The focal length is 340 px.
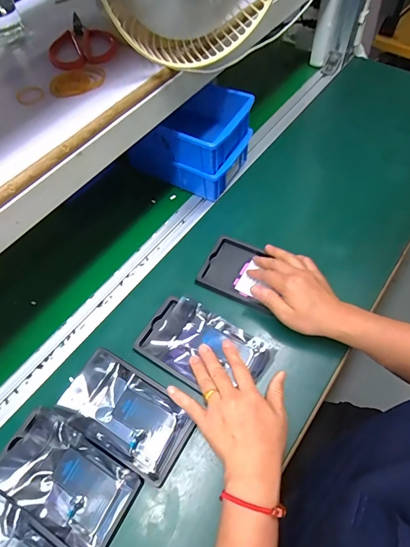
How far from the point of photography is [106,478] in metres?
0.384

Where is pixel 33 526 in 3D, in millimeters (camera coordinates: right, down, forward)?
(-182, 268, 362)

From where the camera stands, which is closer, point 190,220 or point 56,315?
point 56,315

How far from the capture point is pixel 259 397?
38.6cm

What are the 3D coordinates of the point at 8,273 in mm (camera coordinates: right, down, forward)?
(-284, 0, 492)

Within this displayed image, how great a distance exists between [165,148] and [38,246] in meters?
0.247

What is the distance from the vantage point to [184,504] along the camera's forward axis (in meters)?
0.371

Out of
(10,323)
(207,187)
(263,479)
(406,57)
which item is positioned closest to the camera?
(263,479)

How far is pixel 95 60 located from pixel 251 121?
741mm

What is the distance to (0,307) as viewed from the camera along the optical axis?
495mm

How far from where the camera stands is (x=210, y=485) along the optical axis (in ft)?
1.251

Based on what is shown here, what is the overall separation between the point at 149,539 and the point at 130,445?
9.2 cm

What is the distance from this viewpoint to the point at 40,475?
38.6cm

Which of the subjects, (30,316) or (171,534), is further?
(30,316)

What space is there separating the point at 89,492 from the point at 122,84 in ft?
1.504

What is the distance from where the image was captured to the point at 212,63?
16.24 inches

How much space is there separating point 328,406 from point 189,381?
0.307 m

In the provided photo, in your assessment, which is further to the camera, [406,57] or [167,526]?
[406,57]

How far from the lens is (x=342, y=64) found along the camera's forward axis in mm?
763

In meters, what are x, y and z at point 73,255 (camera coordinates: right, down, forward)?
(-0.209, -0.029, 0.540)

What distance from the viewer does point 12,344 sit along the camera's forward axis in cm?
51.0

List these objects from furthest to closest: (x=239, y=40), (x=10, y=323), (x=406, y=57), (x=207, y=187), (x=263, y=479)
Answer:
1. (x=406, y=57)
2. (x=207, y=187)
3. (x=10, y=323)
4. (x=239, y=40)
5. (x=263, y=479)

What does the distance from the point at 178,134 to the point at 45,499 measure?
48.8 centimetres
